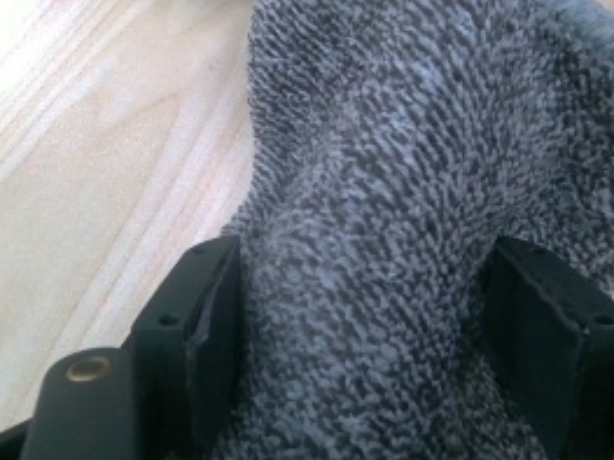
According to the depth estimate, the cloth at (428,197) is 8.5 centimetres from the camera.
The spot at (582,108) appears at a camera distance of 9.3 centimetres.
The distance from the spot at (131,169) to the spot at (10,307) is 4.5 centimetres.
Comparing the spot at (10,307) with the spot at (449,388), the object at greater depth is the spot at (10,307).
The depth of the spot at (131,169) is 13.5 centimetres.
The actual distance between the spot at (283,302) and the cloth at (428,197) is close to 3.0 centimetres.
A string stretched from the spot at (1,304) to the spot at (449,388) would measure 10.6 centimetres.
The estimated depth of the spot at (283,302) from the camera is 8.7 centimetres.
